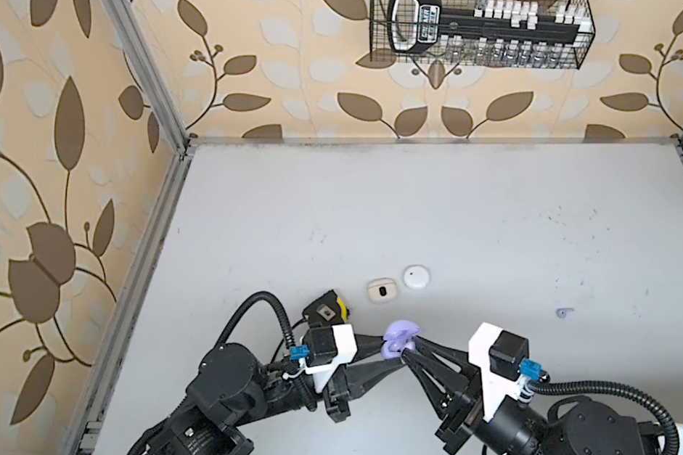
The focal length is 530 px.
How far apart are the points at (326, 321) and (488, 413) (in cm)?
46.2
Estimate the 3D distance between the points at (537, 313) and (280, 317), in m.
0.56
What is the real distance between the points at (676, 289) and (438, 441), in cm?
65.6
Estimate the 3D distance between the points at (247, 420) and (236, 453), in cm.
3.8
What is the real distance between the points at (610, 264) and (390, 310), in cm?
43.7
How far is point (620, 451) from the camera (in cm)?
43.8
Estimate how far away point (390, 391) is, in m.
0.62
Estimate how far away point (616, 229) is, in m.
1.07
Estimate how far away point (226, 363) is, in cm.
53.3
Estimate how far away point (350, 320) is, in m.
0.94
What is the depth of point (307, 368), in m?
0.53
